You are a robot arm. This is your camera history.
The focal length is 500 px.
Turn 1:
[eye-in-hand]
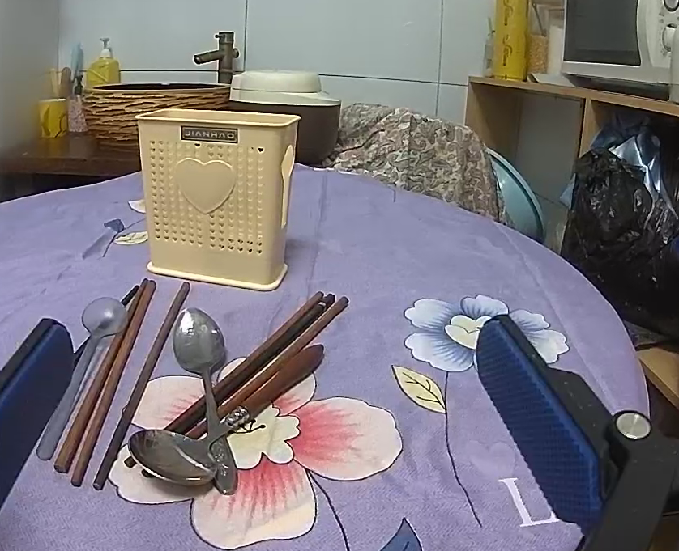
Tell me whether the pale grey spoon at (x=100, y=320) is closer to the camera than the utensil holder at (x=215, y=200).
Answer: Yes.
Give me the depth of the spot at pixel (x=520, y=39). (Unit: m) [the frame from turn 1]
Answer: About 1.19 meters.
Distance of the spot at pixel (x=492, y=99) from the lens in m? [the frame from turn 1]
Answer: About 1.45 meters.
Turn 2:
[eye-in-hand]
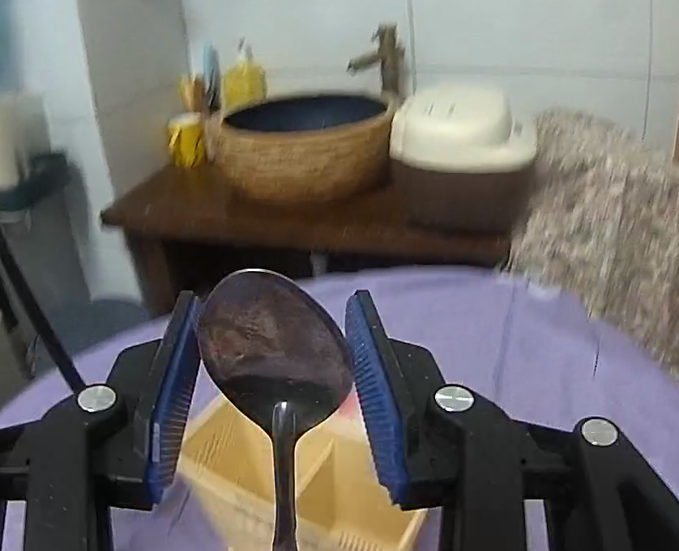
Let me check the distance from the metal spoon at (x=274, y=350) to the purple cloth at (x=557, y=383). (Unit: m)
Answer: About 0.44 meters.
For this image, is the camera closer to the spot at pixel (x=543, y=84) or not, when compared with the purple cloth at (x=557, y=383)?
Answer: No.
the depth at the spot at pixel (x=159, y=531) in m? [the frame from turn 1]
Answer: About 0.21 meters.
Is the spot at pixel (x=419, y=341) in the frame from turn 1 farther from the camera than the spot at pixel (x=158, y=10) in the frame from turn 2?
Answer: No.
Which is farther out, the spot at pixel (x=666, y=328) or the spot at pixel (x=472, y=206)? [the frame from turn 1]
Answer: The spot at pixel (x=472, y=206).
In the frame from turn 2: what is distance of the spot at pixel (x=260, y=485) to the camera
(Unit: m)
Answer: About 0.34 meters.
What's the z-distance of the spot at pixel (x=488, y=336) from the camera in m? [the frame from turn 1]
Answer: About 0.11 meters.
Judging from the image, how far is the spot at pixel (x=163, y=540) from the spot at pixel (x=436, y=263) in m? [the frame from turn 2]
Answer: About 0.59 meters.
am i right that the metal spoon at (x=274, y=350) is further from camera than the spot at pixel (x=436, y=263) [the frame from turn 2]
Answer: No.
